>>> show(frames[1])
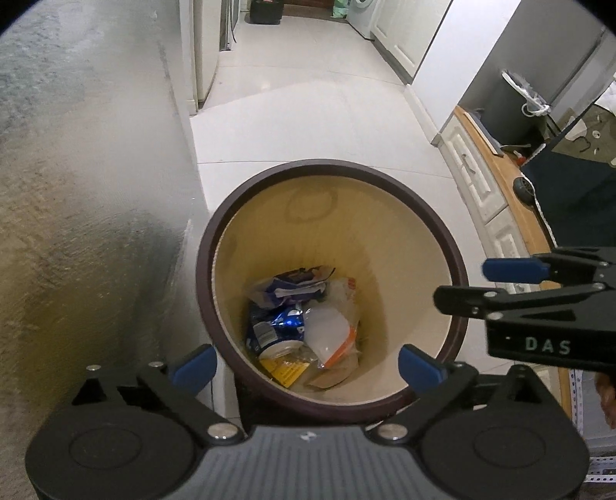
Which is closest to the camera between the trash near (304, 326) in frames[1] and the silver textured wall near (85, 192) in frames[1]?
The silver textured wall
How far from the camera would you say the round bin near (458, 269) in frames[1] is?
Approx. 10 inches
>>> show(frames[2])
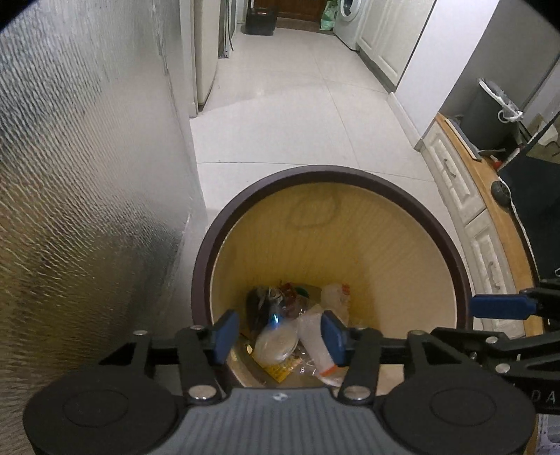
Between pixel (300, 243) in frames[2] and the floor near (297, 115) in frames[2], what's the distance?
Approx. 38 inches
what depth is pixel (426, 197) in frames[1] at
Approx. 39 inches
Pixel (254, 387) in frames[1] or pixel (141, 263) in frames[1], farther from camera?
Pixel (141, 263) in frames[1]
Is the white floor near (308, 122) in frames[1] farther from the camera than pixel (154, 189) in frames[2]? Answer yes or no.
Yes
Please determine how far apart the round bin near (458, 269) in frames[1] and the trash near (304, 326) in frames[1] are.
Approx. 9 inches
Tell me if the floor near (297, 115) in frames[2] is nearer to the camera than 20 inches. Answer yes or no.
No
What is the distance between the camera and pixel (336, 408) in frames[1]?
Approx. 7 inches
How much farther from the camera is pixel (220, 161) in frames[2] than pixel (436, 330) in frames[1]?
25 inches
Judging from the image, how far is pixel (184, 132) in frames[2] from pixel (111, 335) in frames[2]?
Approx. 11 inches
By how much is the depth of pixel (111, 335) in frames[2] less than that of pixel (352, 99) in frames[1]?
40 inches
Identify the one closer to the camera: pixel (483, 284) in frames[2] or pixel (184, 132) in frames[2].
Pixel (184, 132) in frames[2]
